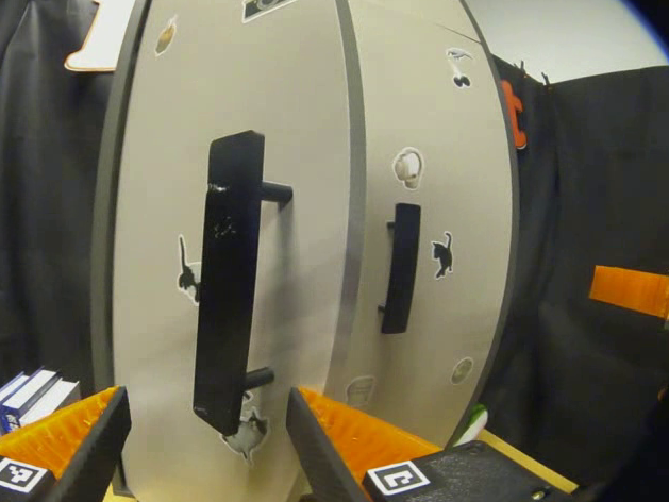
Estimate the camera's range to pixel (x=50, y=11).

24.1 cm.

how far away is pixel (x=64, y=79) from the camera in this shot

I'd say 28.7 cm.

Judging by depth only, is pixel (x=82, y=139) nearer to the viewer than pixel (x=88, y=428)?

no

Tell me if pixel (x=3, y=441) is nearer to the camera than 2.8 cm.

no

